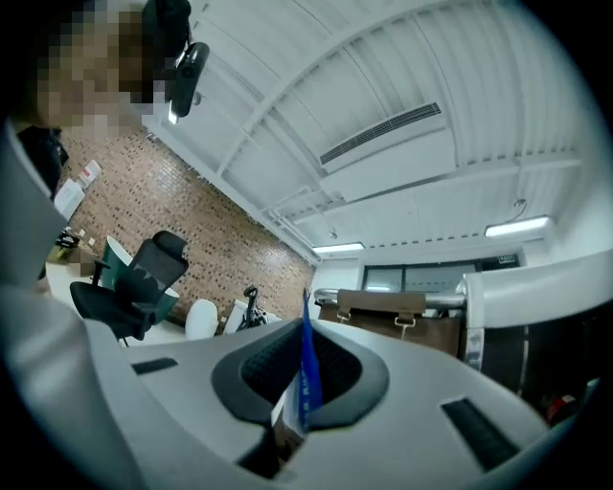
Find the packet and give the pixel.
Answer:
(306,367)

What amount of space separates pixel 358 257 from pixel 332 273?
0.808 meters

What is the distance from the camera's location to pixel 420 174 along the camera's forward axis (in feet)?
4.289

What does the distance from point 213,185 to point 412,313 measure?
3.513 m

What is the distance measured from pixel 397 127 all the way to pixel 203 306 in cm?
340.5

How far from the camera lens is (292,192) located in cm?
253.7

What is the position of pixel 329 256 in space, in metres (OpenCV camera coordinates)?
(0.741, 0.335, 4.088)

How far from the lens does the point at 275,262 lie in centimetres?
351.5

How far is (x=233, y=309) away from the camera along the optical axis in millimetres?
2600

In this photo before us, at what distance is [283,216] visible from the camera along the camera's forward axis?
10.863 ft

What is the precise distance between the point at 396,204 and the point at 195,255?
3592mm

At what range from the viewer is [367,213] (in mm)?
2487

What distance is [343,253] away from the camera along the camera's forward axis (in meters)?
3.771

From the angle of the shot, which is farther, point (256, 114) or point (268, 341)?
point (256, 114)

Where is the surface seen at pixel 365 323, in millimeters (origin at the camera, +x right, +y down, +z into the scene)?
(108, 141, 226)

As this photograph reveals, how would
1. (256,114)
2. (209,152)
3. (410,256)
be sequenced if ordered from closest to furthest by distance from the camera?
1. (256,114)
2. (209,152)
3. (410,256)

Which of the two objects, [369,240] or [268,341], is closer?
[268,341]

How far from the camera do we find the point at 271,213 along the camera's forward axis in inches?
129.95
